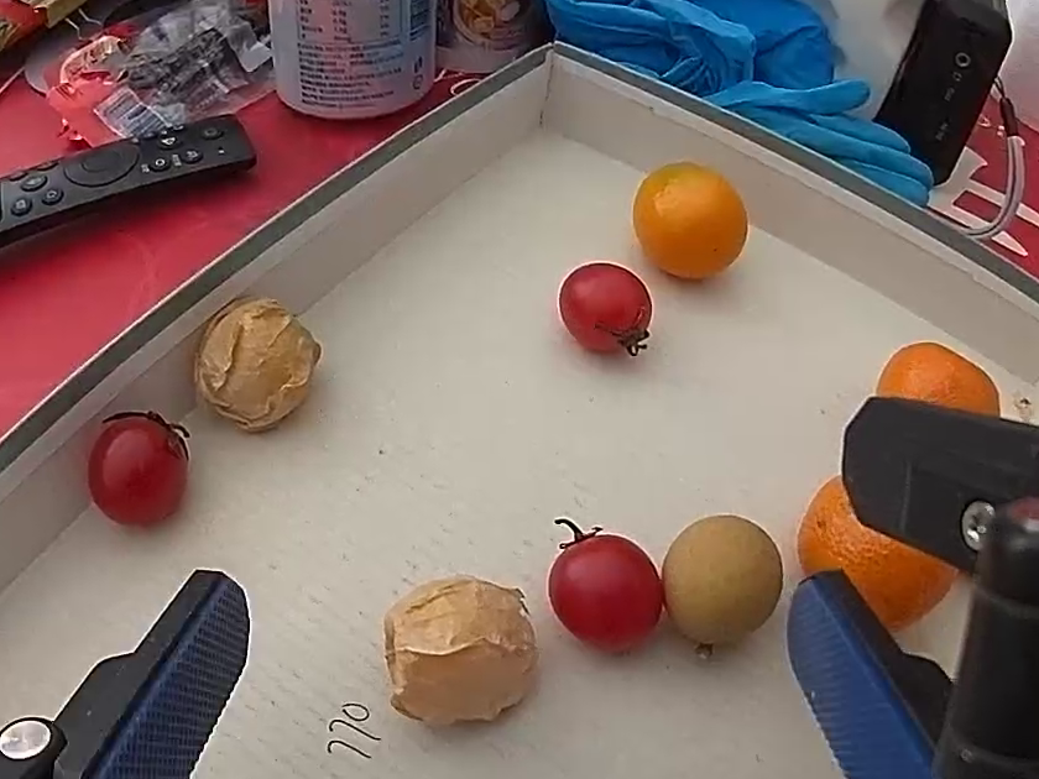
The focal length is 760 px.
Query: Would a person facing the camera see the tomato at column 604, row 591 to the right of the orange at column 870, row 554?
Result: Yes.
Query: If this photo were flipped top to bottom, which half would the part of the tray at column 189, row 350 appear in, right or left?
Result: Left.
Query: Which arrow key, right or left, moves a cursor on this image from the husked berry toward the orange at column 870, row 554?
Result: Right.
Query: Would pulling the tray at column 189, row 350 to the left bring it closer to the centre of the photo?
Result: No.
